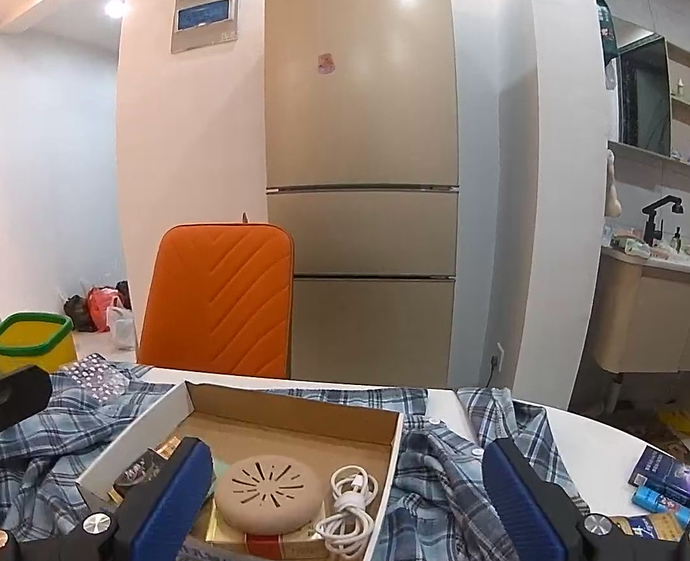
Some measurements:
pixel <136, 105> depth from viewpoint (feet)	5.0
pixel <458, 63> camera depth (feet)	4.5
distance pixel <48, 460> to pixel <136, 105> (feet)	5.7
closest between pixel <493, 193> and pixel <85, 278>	pixel <493, 193>
